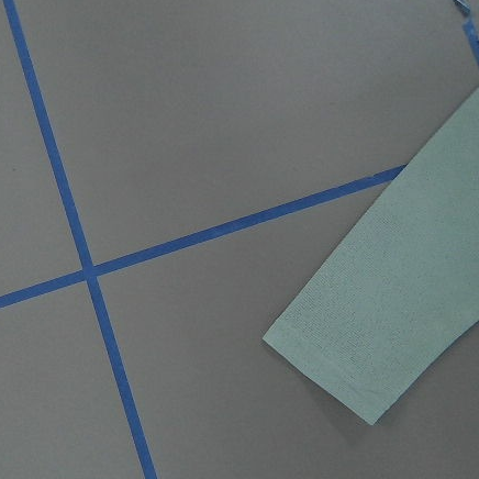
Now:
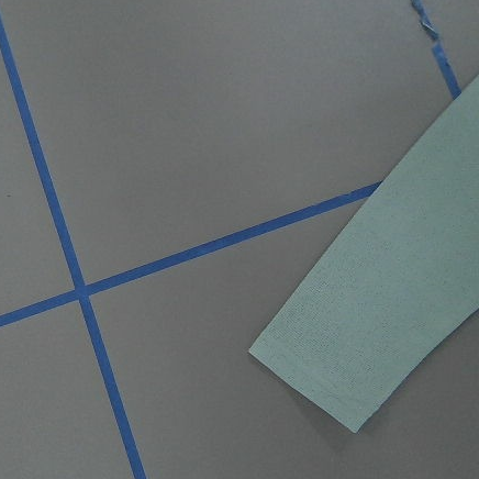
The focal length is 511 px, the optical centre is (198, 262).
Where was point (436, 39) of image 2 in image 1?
[468, 14]
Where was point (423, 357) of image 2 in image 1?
[444, 349]
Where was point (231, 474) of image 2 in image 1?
[241, 464]
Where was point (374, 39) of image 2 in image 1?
[402, 13]
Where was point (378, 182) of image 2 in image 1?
[402, 166]
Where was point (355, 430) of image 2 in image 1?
[372, 422]
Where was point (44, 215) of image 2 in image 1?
[51, 192]
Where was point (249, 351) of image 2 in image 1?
[264, 338]
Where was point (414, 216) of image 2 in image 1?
[439, 202]
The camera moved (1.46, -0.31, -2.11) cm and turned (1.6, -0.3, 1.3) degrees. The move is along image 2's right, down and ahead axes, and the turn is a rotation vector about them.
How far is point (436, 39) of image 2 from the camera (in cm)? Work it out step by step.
Same point in image 1: (468, 14)
Lens distortion: small
Corrected for the turn = (468, 14) rotated by (-1.6, 0.3, -1.3) degrees = (462, 25)
Parallax in x = 462 − 436 = 26 px
Pixels from centre = 462 − 198 = 264 px
Depth = (focal length × move right − pixels from centre × move ahead) ÷ parallax = (511 × 1.46 − 264 × (-2.11)) ÷ 26 = (746.06 − (-557.04)) ÷ 26 = 1303.1 ÷ 26 = 50.1 cm
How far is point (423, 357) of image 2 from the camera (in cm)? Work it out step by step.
Same point in image 1: (444, 349)
Lens distortion: small
Corrected for the turn = (444, 349) rotated by (-1.6, 0.3, -1.3) degrees = (451, 358)
Parallax in x = 451 − 423 = 28 px
Pixels from centre = 451 − 198 = 253 px
Depth = (focal length × move right − pixels from centre × move ahead) ÷ parallax = (511 × 1.46 − 253 × (-2.11)) ÷ 28 = (746.06 − (-533.83)) ÷ 28 = 1279.89 ÷ 28 = 45.7 cm
